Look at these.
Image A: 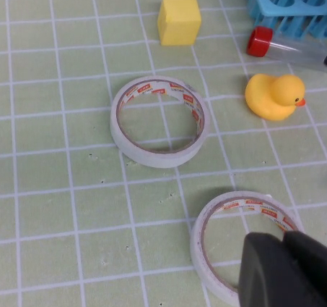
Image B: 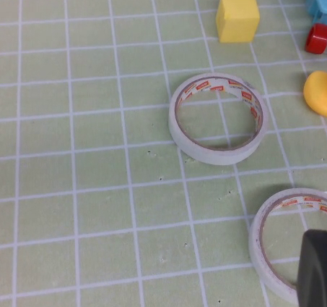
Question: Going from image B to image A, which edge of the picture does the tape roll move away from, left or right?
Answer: right

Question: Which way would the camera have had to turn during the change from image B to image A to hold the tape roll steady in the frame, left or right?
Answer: left

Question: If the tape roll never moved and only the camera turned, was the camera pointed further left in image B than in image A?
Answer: yes

